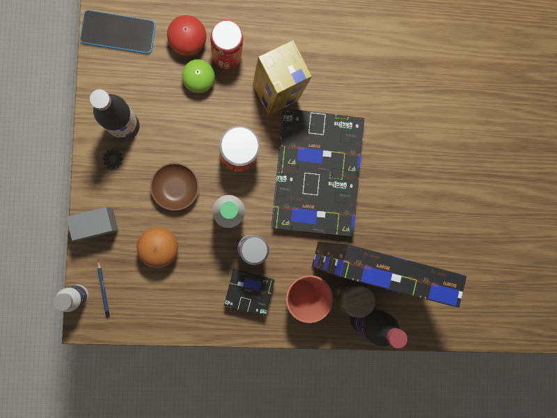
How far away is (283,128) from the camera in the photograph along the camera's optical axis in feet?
3.780

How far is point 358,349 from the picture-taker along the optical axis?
1175 millimetres

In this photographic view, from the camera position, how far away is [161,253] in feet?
3.530

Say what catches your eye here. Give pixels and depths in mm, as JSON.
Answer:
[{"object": "can", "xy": [239, 148], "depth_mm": 1058}, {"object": "book", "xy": [317, 173], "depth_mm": 1155}, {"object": "pen", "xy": [103, 290], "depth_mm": 1124}, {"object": "box", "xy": [249, 292], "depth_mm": 1129}]

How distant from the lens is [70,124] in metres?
1.954

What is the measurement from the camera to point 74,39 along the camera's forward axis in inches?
77.45

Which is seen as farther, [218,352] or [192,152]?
[218,352]

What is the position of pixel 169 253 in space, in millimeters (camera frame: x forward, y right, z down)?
(1084, -204, 83)

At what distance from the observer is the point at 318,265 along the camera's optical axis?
1.097 meters

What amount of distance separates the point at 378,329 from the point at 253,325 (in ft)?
0.888

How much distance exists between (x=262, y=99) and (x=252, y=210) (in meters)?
0.222

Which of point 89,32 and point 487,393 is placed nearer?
point 89,32

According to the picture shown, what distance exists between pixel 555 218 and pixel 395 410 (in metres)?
1.062

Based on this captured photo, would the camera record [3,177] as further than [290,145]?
Yes

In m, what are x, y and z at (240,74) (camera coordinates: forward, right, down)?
(1.175, -0.077, -0.272)

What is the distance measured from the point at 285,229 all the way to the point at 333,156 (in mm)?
176

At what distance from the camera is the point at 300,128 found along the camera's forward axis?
3.791 ft

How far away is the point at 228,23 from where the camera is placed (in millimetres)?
1055
